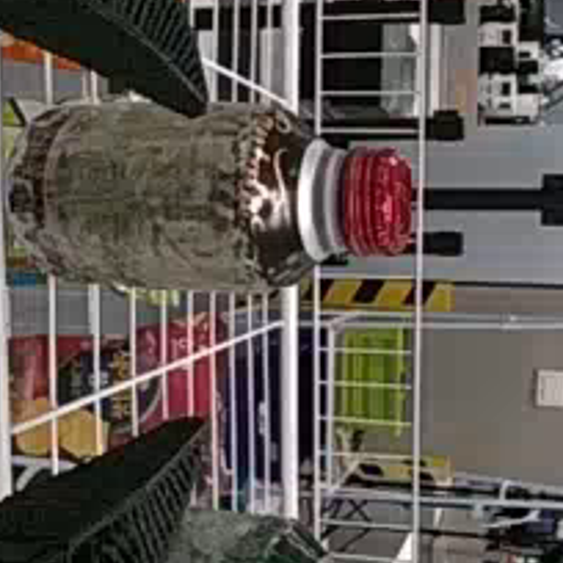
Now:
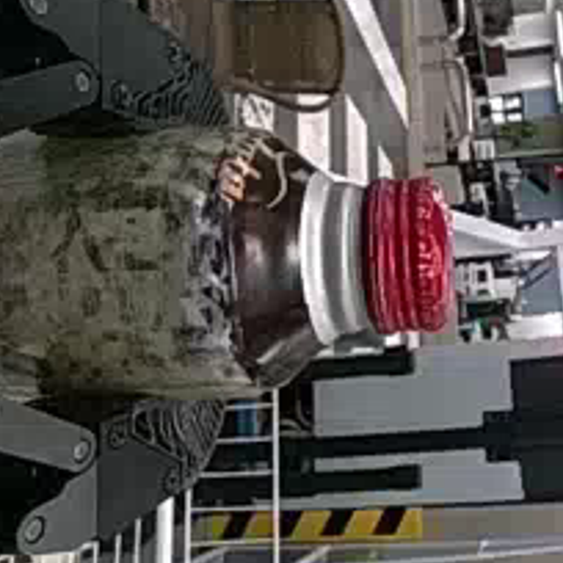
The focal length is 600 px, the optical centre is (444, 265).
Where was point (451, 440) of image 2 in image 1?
[507, 201]
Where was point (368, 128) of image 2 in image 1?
out of view
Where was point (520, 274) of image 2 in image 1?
[543, 92]
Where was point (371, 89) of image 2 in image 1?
out of view
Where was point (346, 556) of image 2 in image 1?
[379, 318]
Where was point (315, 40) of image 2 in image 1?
out of view
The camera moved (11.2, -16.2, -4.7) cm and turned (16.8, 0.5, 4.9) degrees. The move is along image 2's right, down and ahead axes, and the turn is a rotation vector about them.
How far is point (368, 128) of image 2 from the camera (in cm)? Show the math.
In image 1: out of view, so can't triangulate
Estimated depth ≈ 531.2 cm
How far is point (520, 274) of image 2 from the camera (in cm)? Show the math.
In image 1: (543, 92)
Lens distortion: small
Without the rotation = (543, 92) rotated by (-16.8, -0.5, -4.9) degrees = (527, 265)
Disparity in y = 265 - 274 = -9 px, too small to triangulate
Estimated depth ≈ 860.0 cm
